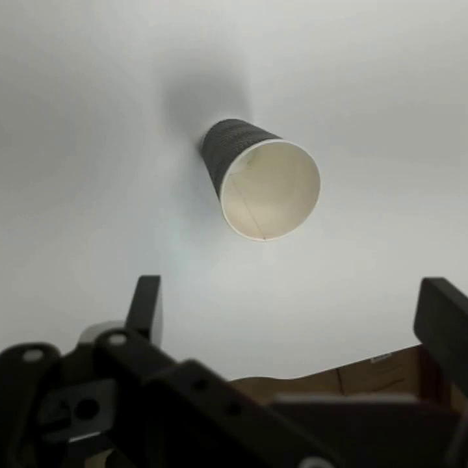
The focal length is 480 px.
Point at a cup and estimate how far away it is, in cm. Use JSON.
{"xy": [262, 168], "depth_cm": 48.4}
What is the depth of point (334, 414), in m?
0.093
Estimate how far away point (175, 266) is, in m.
0.560
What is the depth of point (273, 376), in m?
0.684
